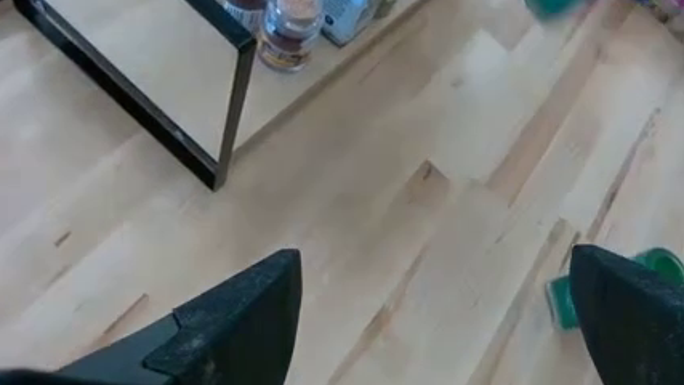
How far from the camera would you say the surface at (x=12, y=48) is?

389 millimeters

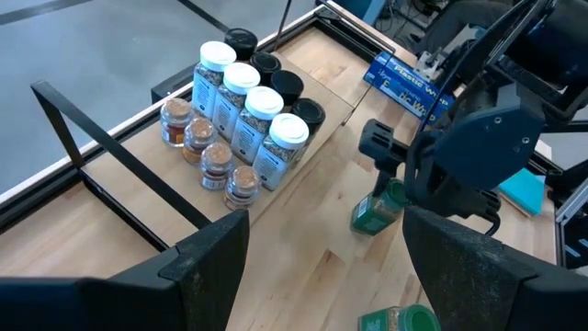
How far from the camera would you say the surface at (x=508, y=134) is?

216 millimeters

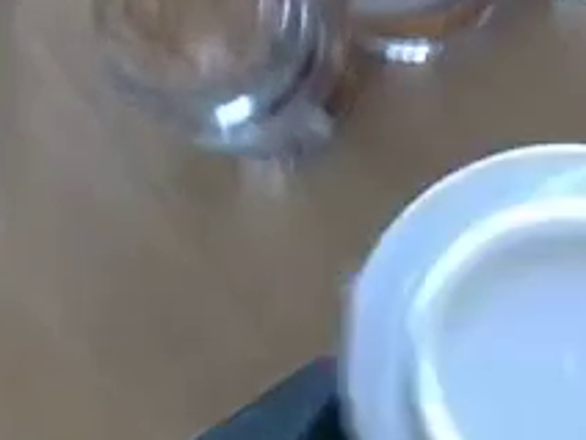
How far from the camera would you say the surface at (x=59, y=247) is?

268 millimeters

